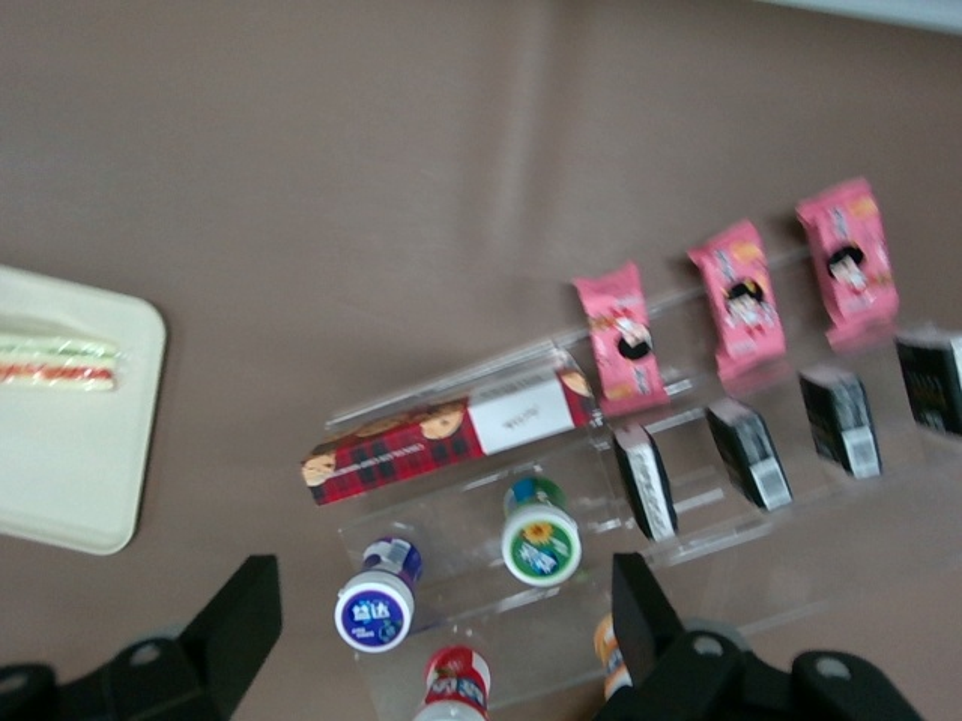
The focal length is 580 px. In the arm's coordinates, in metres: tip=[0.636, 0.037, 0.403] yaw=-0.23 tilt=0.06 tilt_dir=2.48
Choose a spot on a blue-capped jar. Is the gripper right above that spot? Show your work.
Blue-capped jar: pixel (376, 601)
Spot straight below the gripper: (499, 380)
Offset right in the image ≈ -0.087 m
Offset up in the image ≈ -0.142 m
Image right, in the arm's axes = (cos(yaw), sin(yaw)) = (cos(-0.23), sin(-0.23)) = (0.974, -0.228)
Image up, in the arm's axes = (-sin(yaw), cos(yaw)) = (0.228, 0.974)
Move = offset right * image right + offset up * image up = -0.087 * (0.974, -0.228) + (-0.142) * (0.228, 0.974) = (-0.117, -0.118) m
New position = tip + move = (0.636, 0.037) + (-0.117, -0.118) = (0.519, -0.081) m
Length of the move = sqrt((-0.117)^2 + (-0.118)^2) = 0.166 m
Lined up (within 0.02 m)? 0.166 >= 0.02, so no
